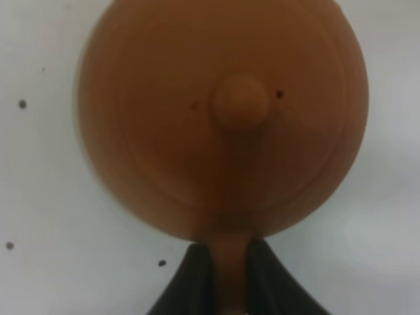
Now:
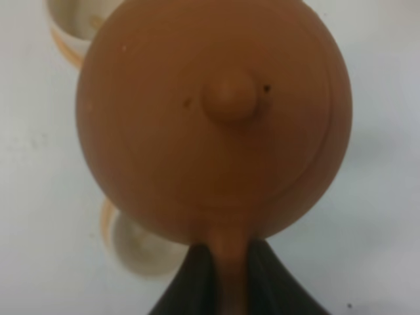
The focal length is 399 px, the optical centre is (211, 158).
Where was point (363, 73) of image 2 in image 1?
out of view
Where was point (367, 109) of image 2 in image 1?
out of view
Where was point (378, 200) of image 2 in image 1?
out of view
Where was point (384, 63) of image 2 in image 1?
out of view
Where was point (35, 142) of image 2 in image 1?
out of view
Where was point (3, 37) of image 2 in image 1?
out of view
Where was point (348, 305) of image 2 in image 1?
out of view
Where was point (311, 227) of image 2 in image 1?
out of view
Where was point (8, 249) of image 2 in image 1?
out of view
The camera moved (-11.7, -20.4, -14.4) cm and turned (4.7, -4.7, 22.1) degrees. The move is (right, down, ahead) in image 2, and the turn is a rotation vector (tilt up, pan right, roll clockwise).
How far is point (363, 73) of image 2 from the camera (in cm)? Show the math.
Match in image 1: out of view, so can't triangulate
Depth ≈ 32.2 cm
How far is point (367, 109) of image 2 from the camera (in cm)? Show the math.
Match in image 1: out of view, so can't triangulate
Depth ≈ 32.0 cm
